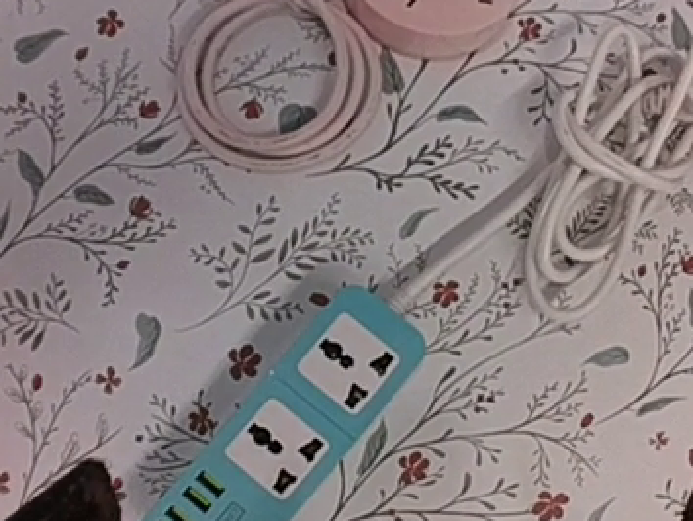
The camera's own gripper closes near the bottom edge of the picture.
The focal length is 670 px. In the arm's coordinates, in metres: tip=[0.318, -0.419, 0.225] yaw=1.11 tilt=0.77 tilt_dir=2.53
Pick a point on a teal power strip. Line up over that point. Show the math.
Teal power strip: pixel (286, 443)
Where the gripper would land: (335, 431)
Offset right in the image ≈ -0.021 m
Offset up in the image ≈ -0.006 m
Image right, in the arm's axes = (cos(yaw), sin(yaw)) = (cos(1.11), sin(1.11)) = (0.445, 0.896)
Image up, in the arm's axes = (-sin(yaw), cos(yaw)) = (-0.896, 0.445)
Move = offset right × image right + offset up × image up = -0.021 × (0.445, 0.896) + (-0.006) × (-0.896, 0.445) = (-0.004, -0.021) m
New position = tip + move = (0.318, -0.419) + (-0.004, -0.021) = (0.314, -0.440) m
Length of the move = √((-0.004)² + (-0.021)²) = 0.021 m
Lined up before the move (within 0.02 m)? 0.021 ≥ 0.02, so no
